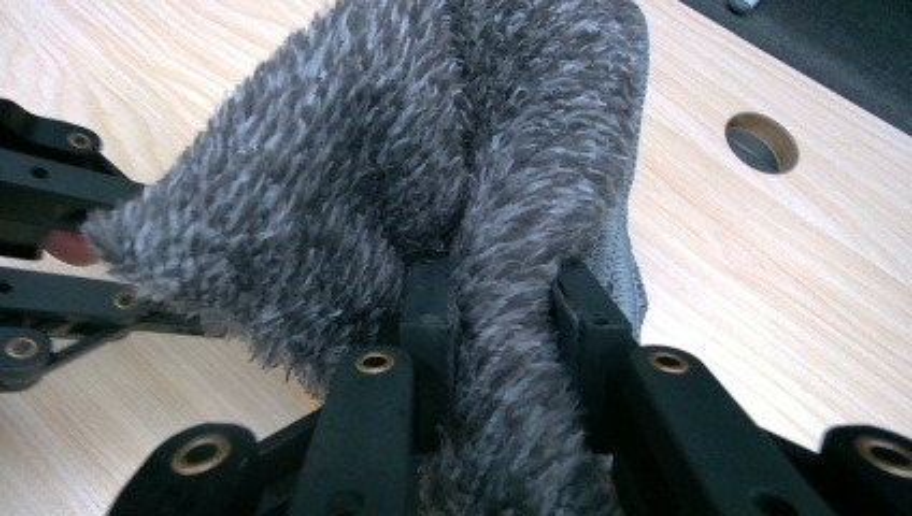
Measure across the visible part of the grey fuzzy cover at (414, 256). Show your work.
Actual size ≈ 12.0 cm
Endpoints: (102, 256), (631, 256)
Apparent size = 631 - 102 = 529 px
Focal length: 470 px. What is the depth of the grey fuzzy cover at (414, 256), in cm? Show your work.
Distance = focal length * actual size / apparent size = 470 * 12.0 / 529 = 10.7 cm
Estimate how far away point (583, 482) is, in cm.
7.2
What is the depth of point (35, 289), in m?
0.12
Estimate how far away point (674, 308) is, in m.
0.25
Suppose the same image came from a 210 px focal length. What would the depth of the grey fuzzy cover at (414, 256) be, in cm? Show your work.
Distance = focal length * actual size / apparent size = 210 * 12.0 / 529 = 4.8 cm
